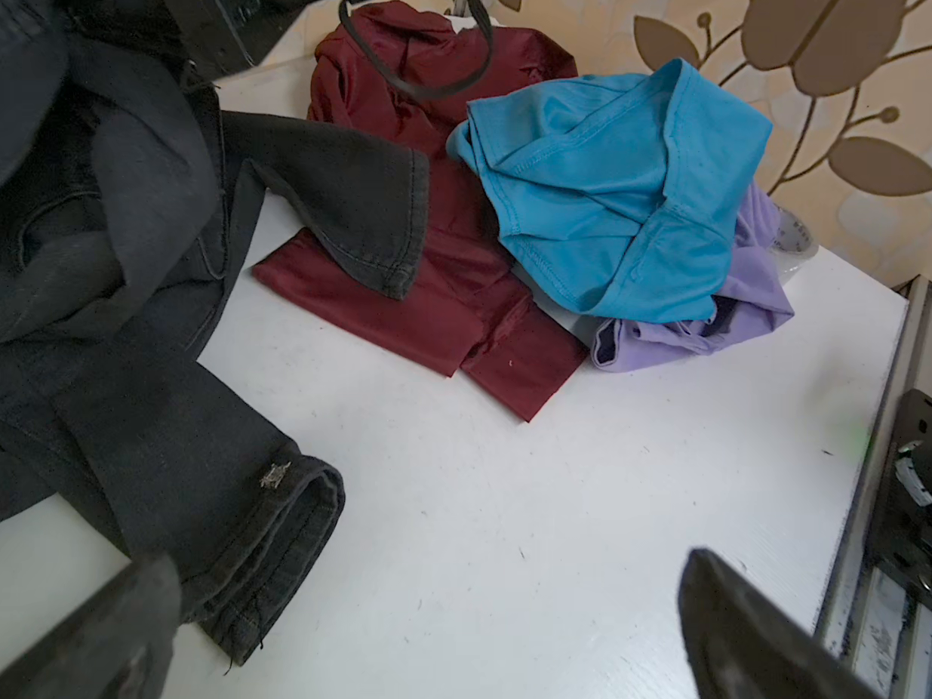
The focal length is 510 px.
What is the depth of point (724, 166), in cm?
44.1
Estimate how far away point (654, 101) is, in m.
0.473
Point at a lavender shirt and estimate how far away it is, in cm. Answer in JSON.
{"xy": [752, 302], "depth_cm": 44.3}
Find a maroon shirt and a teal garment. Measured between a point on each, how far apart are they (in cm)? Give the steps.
Maroon shirt: at (469, 321), depth ≈ 41.3 cm
Teal garment: at (616, 164), depth ≈ 43.7 cm
Gap in the image plane ≈ 18.0 cm
Depth gap = 43.7 - 41.3 = 2.4 cm
Distance = √(gap in the image plane² + depth gap²) = √(18.0² + 2.4²) = 18.2 cm
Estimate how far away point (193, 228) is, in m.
0.295
